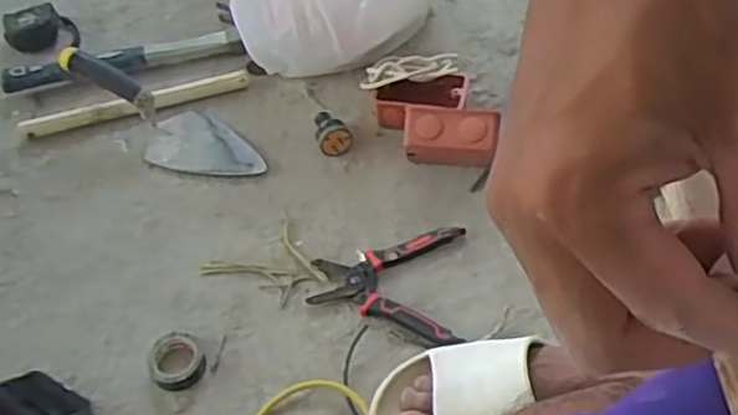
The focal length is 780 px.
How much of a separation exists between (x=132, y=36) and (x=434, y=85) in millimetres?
423

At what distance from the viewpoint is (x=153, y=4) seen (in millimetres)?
1077

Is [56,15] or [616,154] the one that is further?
[56,15]

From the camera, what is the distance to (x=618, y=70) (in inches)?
7.15

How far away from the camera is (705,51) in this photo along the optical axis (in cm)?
18.1

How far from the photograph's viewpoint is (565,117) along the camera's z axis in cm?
18.5

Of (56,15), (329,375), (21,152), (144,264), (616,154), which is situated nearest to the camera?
(616,154)

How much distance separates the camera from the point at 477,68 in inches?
37.83

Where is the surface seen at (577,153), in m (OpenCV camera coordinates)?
(0.048, -0.012, 0.180)

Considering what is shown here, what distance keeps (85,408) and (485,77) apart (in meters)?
0.575

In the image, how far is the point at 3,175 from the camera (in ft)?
2.945

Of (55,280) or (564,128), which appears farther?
(55,280)

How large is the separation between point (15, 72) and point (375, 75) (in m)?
0.448

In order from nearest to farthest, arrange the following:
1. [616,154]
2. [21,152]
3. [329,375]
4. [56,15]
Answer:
1. [616,154]
2. [329,375]
3. [21,152]
4. [56,15]

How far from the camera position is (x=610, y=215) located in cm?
18.1

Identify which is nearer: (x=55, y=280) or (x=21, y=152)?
(x=55, y=280)

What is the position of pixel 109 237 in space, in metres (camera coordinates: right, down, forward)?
(-0.279, 0.033, 0.840)

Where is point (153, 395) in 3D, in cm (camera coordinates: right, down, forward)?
(-20.0, 17.4, 72.2)

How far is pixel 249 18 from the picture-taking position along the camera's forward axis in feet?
3.022

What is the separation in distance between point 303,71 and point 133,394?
17.27 inches

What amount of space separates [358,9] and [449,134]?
0.182 m

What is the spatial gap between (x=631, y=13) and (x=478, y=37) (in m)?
0.846

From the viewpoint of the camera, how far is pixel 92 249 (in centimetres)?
82.7
